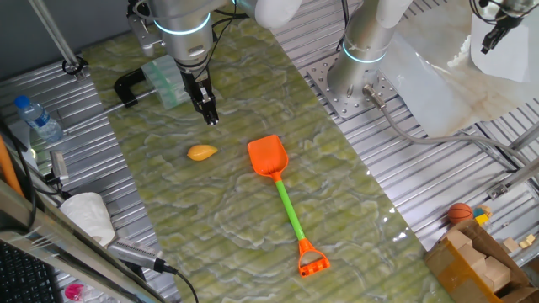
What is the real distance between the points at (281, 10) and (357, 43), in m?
0.463
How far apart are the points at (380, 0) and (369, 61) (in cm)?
21.9
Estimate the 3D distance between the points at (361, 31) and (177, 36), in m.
0.516
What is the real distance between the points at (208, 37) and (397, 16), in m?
0.494
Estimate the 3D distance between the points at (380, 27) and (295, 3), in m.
0.403
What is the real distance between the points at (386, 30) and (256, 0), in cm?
49.4
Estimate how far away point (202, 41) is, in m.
0.717
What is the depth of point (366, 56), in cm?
106.2
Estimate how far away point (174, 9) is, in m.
0.630
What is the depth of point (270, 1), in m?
0.605
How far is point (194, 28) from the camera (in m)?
0.677
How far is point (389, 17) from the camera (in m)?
0.932
